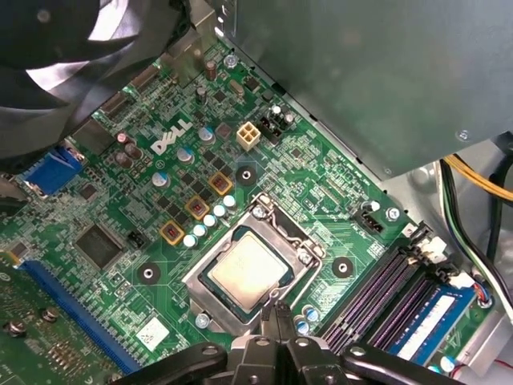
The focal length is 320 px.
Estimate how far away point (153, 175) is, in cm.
17.0
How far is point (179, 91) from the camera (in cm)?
18.8
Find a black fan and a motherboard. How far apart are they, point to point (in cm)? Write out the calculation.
Black fan: at (46, 35), depth: about 8.9 cm
Motherboard: at (209, 206), depth: about 17.5 cm
Gap in the image plane: about 6.1 cm
Depth gap = 17.5 - 8.9 = 8.6 cm
Distance = sqrt(gap in the image plane^2 + depth gap^2) = sqrt(6.1^2 + 8.6^2) = 10.5 cm
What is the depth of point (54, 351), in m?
0.124
